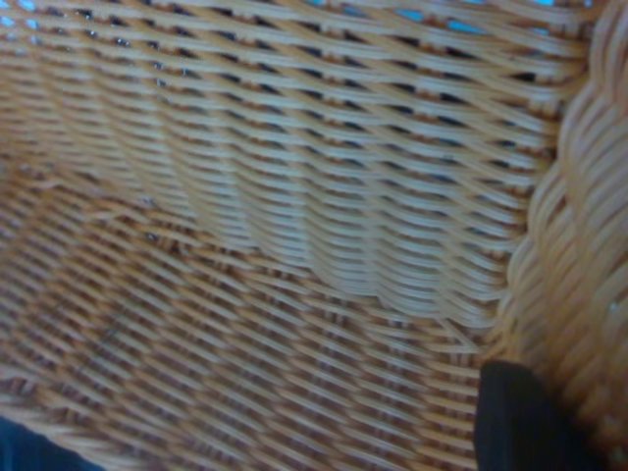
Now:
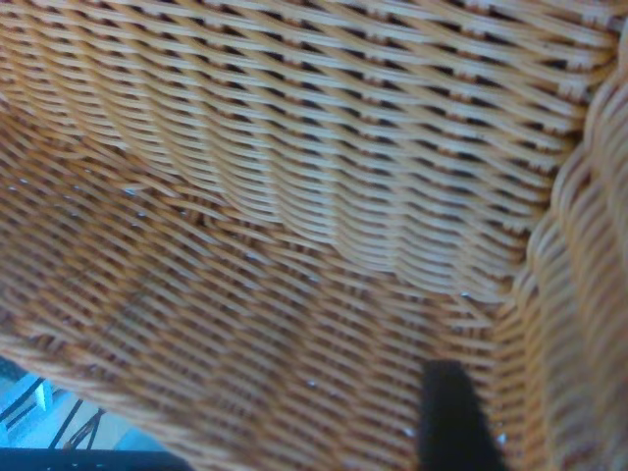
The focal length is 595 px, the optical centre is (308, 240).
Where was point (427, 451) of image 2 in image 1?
on the gripper
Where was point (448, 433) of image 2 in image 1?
on the gripper
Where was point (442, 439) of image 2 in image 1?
on the gripper
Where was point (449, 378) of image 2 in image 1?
on the gripper
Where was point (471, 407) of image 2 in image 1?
on the gripper
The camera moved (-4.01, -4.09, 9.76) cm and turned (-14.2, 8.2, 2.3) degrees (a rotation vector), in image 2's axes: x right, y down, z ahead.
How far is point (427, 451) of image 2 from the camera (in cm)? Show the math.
Match in image 1: it moves with the camera, so can't triangulate
Depth by eye ≈ 9.2 cm
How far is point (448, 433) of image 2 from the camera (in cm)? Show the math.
Match in image 1: it moves with the camera, so can't triangulate
Depth by eye ≈ 9.4 cm
